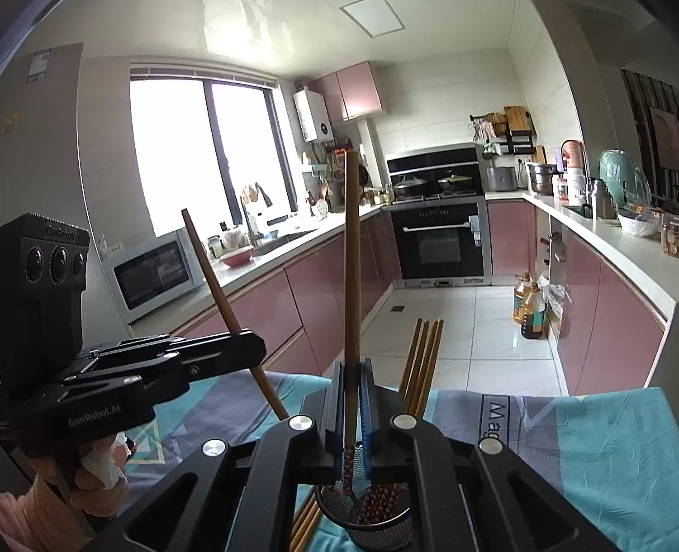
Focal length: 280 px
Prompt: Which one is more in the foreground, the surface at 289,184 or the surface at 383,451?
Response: The surface at 383,451.

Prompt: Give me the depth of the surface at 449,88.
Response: 2.11 meters.

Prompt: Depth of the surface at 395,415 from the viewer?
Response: 0.08 meters.

